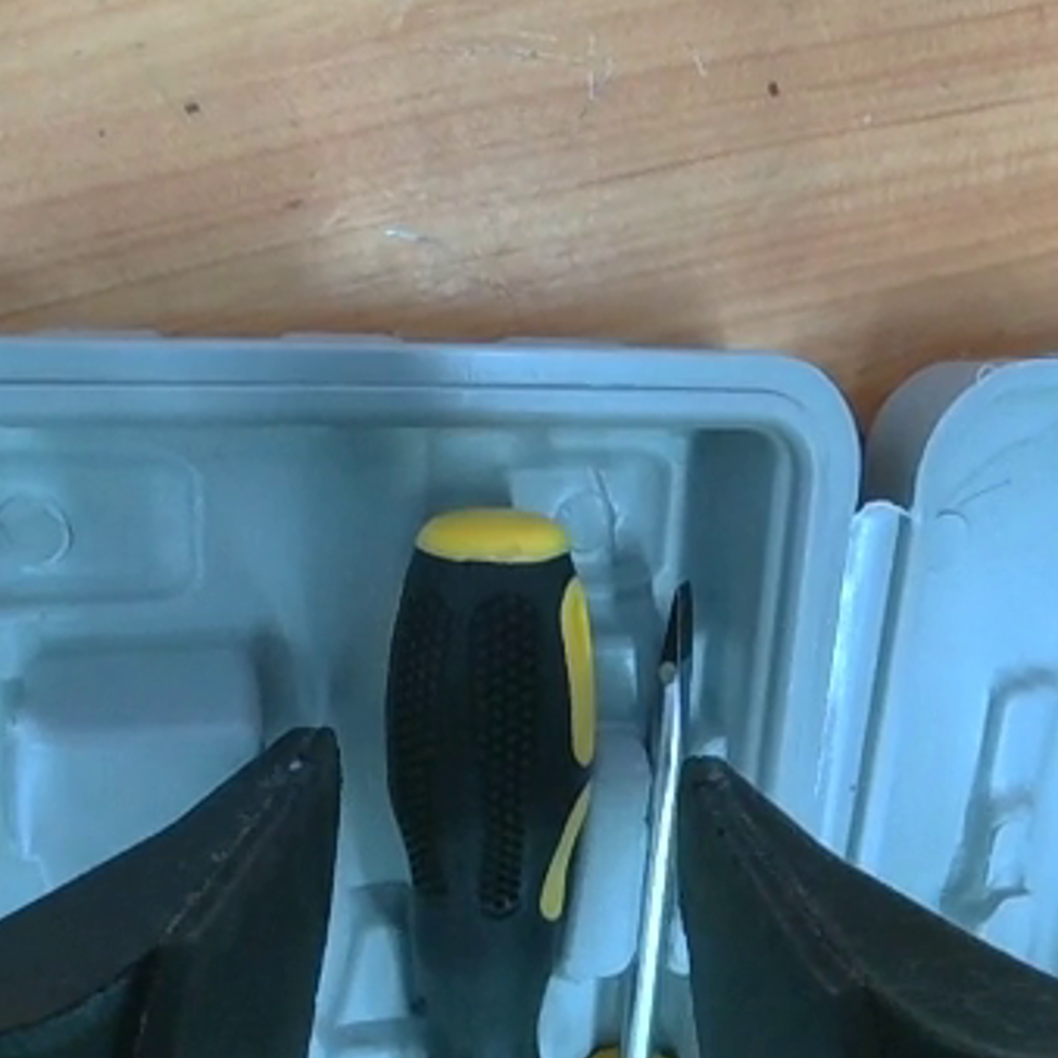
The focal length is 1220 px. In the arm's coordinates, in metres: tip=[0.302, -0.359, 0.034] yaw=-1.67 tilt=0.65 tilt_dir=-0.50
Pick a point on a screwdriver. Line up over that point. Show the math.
Screwdriver: pixel (494, 641)
Spot straight below the gripper: (502, 774)
Error right in the image ≈ -0.003 m
Error up in the image ≈ 0.020 m
Image right, in the arm's axes = (cos(yaw), sin(yaw)) = (cos(-1.67), sin(-1.67)) = (-0.099, -0.995)
Image up, in the arm's axes = (-sin(yaw), cos(yaw)) = (0.995, -0.099)
Move = error right × image right + error up × image up = -0.003 × (-0.099, -0.995) + 0.020 × (0.995, -0.099) = (0.020, 0.001) m
New position = tip + move = (0.302, -0.359) + (0.020, 0.001) = (0.322, -0.358) m
Length of the move = √(0.020² + 0.001²) = 0.02002 m
Lined up already (within 0.02 m)? 0.02002 ≥ 0.02, so no
